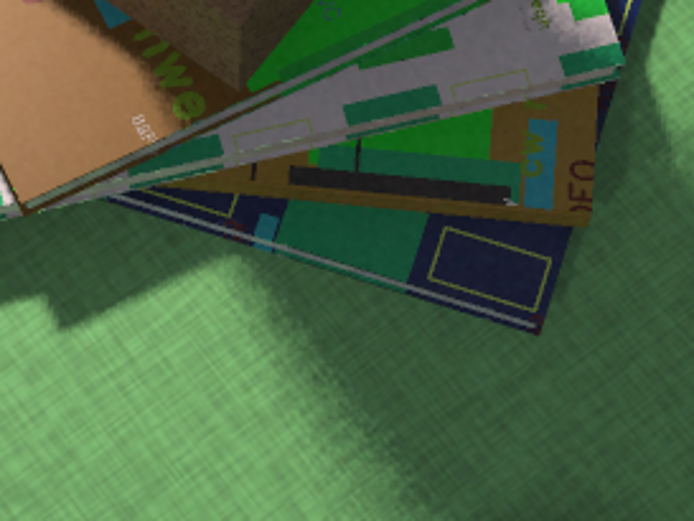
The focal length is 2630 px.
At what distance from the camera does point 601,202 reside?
2.584 ft

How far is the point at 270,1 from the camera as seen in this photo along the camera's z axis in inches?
28.34

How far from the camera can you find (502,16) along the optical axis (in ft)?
2.539

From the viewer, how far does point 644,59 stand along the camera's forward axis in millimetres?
804

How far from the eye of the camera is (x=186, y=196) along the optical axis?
772mm

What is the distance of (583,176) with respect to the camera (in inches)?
30.29
